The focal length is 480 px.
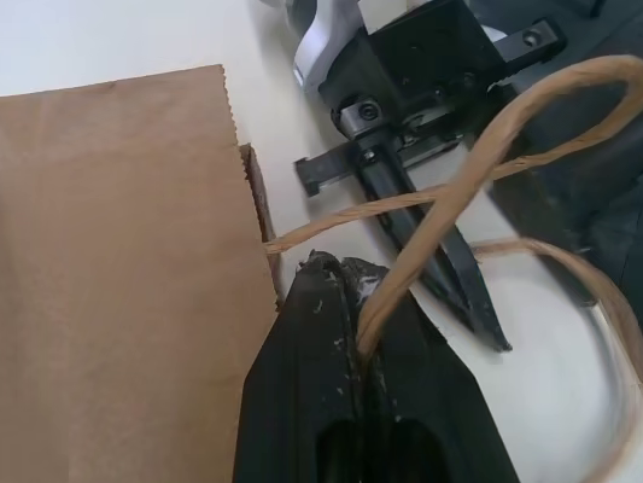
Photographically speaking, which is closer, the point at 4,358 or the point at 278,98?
the point at 4,358

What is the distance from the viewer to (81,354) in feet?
0.329

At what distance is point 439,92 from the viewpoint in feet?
0.504

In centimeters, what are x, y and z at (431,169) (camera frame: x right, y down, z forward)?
(4.2, -2.8, 18.5)

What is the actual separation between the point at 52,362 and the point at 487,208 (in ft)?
0.474

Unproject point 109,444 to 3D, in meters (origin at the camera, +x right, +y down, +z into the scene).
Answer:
(-0.042, 0.040, 0.092)

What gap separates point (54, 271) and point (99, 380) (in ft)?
0.095

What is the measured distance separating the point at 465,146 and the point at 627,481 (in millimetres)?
117

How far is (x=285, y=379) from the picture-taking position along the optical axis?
6.3 centimetres

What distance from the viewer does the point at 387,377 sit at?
0.062 meters

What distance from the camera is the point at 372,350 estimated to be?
67 millimetres

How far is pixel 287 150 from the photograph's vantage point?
0.199 metres

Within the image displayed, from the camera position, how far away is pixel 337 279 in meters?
0.080

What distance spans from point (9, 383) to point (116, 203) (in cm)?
4.6

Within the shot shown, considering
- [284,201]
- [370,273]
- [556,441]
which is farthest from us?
[284,201]

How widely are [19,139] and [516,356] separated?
6.22 inches

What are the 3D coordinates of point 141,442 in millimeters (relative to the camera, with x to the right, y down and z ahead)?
(-36, 40, 93)

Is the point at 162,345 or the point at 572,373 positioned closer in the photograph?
the point at 162,345

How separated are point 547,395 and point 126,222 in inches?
5.12

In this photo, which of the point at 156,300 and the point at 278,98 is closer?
the point at 156,300

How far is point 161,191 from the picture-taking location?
0.116m

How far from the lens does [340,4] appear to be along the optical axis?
0.148 m

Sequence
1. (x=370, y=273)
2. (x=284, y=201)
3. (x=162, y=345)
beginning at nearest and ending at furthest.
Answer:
(x=370, y=273), (x=162, y=345), (x=284, y=201)
